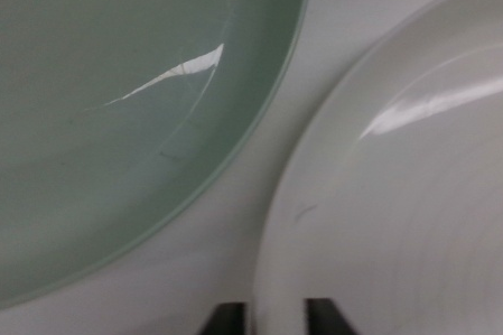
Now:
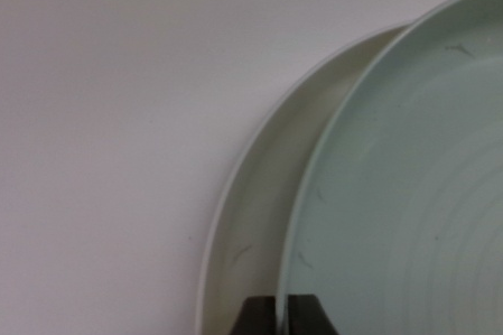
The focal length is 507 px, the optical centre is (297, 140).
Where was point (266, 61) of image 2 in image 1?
out of view
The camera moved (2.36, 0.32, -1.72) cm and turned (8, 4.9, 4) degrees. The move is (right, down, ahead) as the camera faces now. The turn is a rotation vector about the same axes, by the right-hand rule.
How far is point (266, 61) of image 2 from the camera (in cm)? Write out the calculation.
Same point in image 1: out of view, so can't triangulate
Depth: about 17.1 cm
